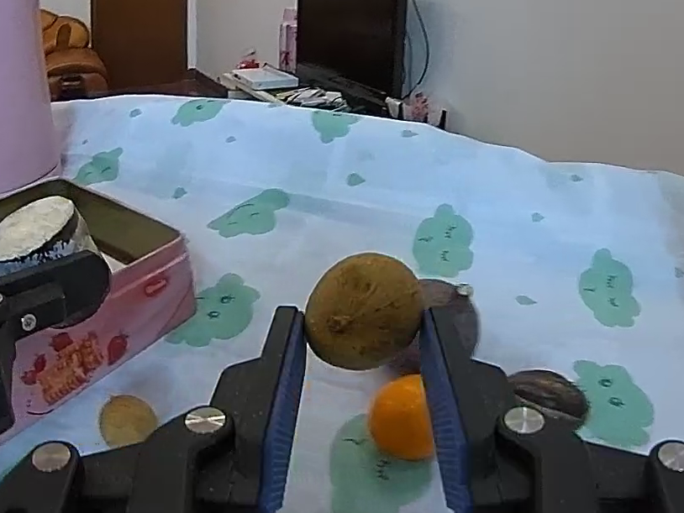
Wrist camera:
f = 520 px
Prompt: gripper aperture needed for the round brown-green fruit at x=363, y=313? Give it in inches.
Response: 1.0

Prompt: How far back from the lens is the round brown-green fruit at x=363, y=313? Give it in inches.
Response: 4.3

